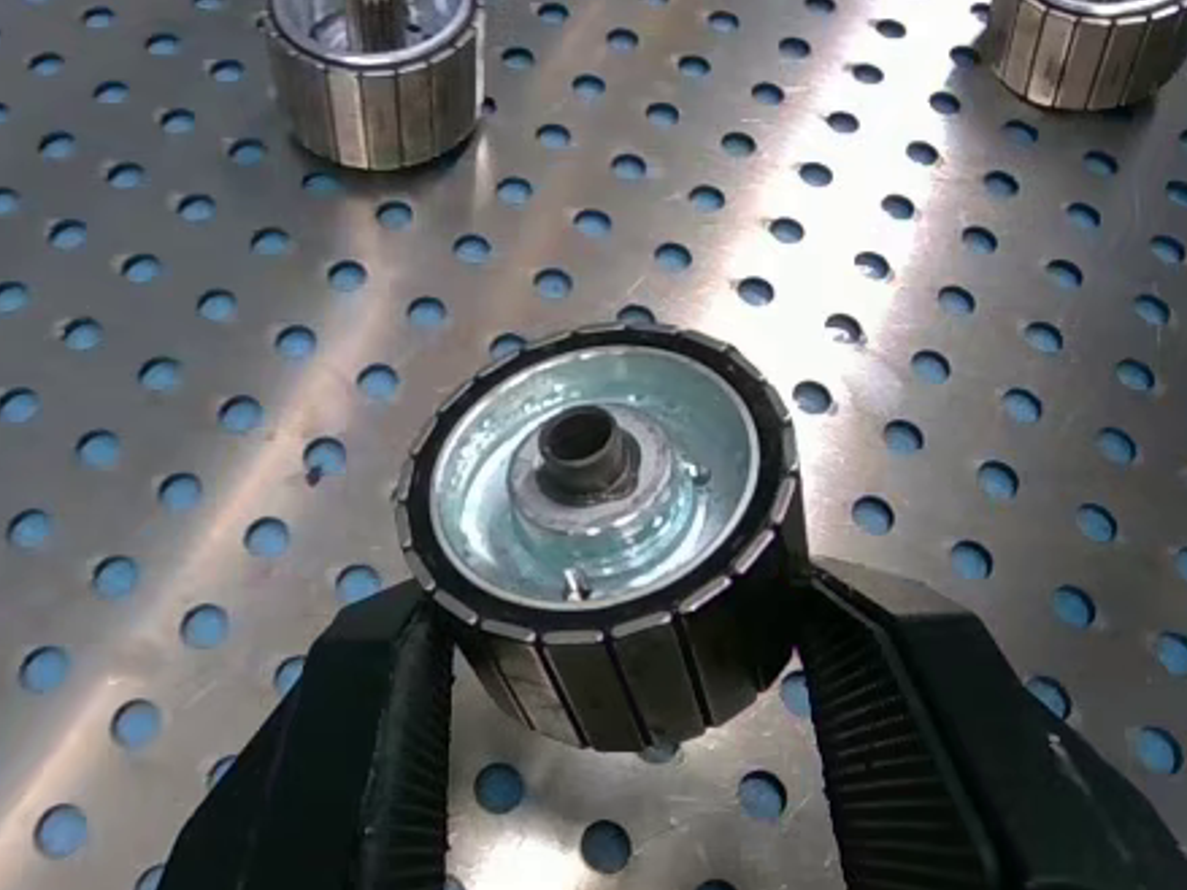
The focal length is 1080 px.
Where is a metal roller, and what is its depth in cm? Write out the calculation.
Pixel: (371, 28)
Edges: (272, 55), (480, 47)
Apparent span = √((480 - 272)² + (55 - 47)²) = 208 px
True span ≈ 3.5 cm
Distance = focal length × true span / apparent span = 1080 × 3.5 / 208 = 18.2 cm
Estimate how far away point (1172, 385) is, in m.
0.174
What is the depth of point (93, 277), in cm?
17.9
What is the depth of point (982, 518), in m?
0.160
